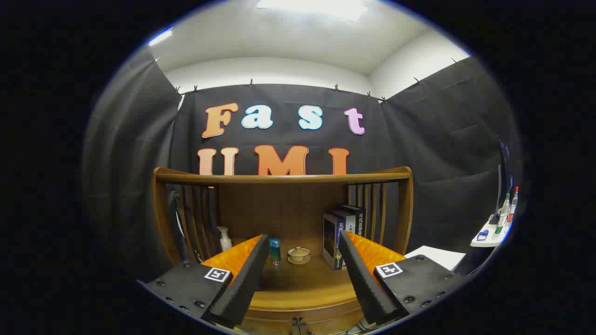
the lidded cup located at (298, 254) camera depth: 506 millimeters.
the small bottle located at (274, 250) camera depth: 497 millimeters.
the wooden cabinet located at (284, 209) camera depth: 598 millimeters.
point (360, 199) camera depth: 511 millimeters.
the worktop located at (302, 279) camera depth: 399 millimeters.
point (266, 103) camera depth: 1074 millimeters.
distance from camera to point (425, 213): 868 millimeters.
